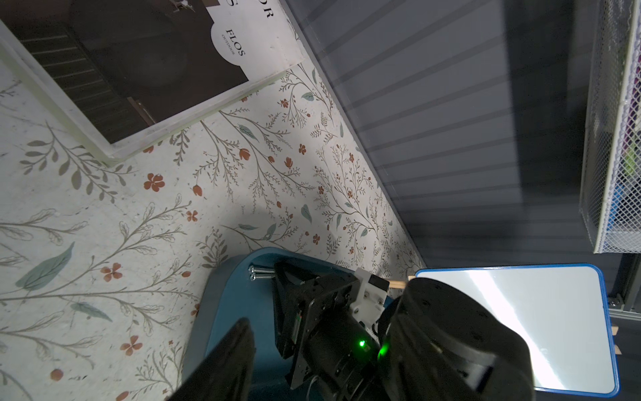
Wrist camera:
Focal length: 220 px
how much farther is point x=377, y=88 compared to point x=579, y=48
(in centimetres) 14.1
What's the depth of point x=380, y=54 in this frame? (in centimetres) 39.6
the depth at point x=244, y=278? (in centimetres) 26.3
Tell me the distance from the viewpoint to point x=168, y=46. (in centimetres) 19.7
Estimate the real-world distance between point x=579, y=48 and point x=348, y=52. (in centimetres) 32.2
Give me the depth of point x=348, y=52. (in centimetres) 41.6
